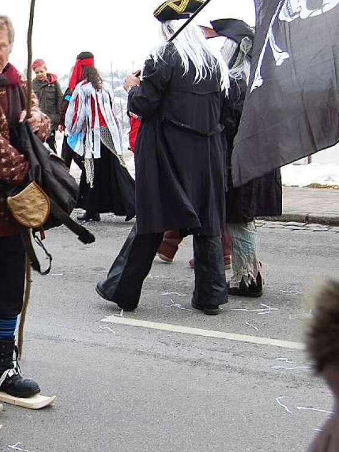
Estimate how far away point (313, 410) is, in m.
4.637
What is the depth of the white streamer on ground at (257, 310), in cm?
658.6
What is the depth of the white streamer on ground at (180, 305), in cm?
680.5
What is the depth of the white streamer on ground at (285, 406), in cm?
469.5
